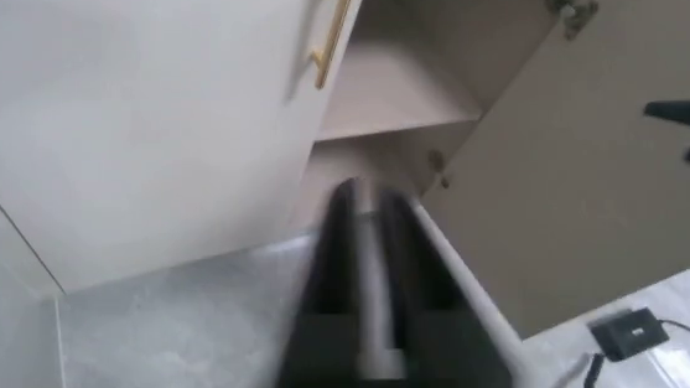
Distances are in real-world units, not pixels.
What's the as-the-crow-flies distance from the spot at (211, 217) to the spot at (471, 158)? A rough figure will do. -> They're about 53 centimetres apart.
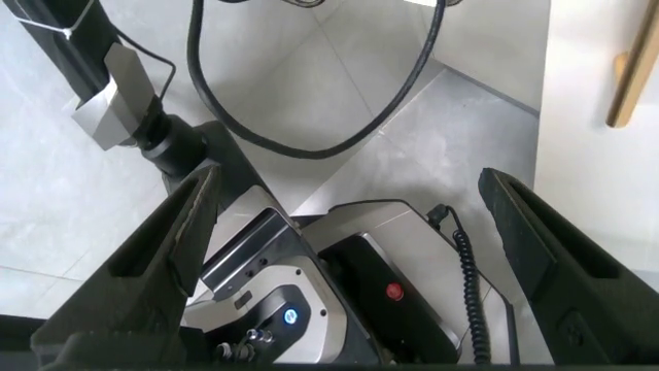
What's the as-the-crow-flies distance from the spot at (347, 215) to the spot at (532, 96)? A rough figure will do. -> They're about 47 centimetres apart.
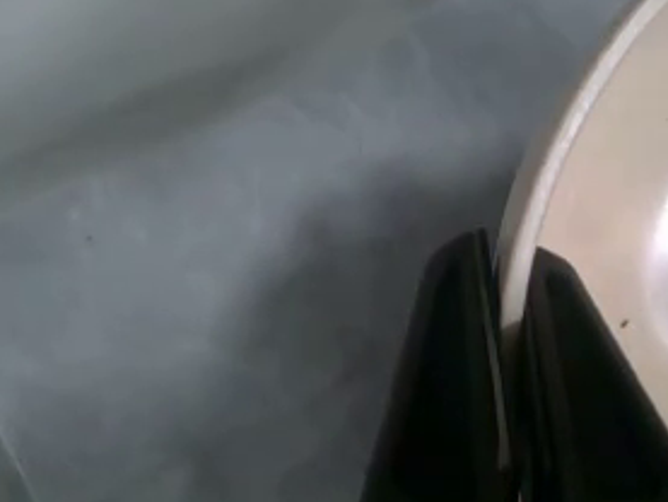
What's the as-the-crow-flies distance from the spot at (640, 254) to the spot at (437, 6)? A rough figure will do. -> They're about 50 centimetres apart.
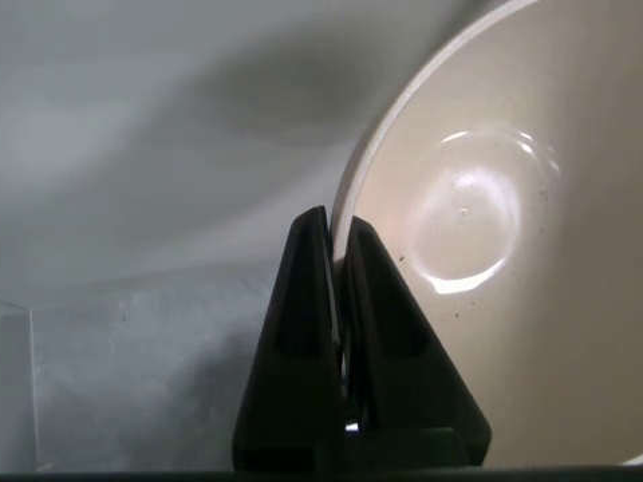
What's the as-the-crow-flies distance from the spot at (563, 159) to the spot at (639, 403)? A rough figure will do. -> They're about 9 centimetres apart.
